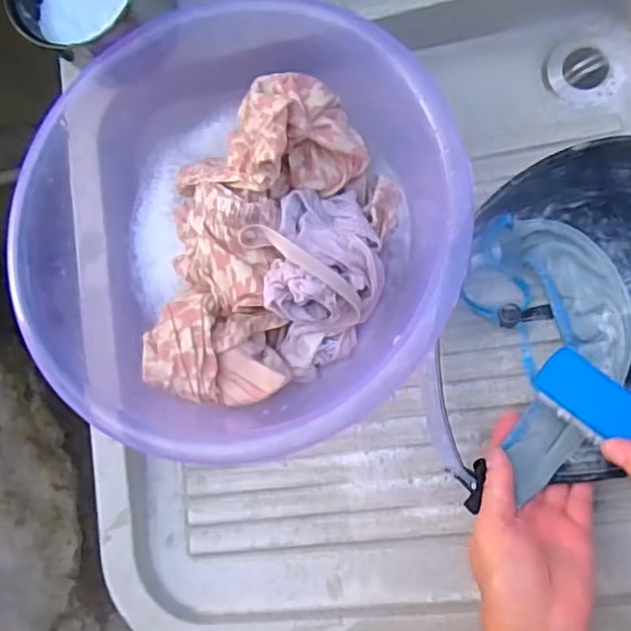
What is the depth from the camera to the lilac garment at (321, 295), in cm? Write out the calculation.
Edges: (297, 190), (309, 376)
True span across the line of sight ≈ 13.7 cm
Apparent span = sqrt((309 - 297)^2 + (376 - 190)^2) = 186 px
Focal length ≈ 650 px
Distance = focal length * true span / apparent span = 650 * 13.7 / 186 = 47.9 cm
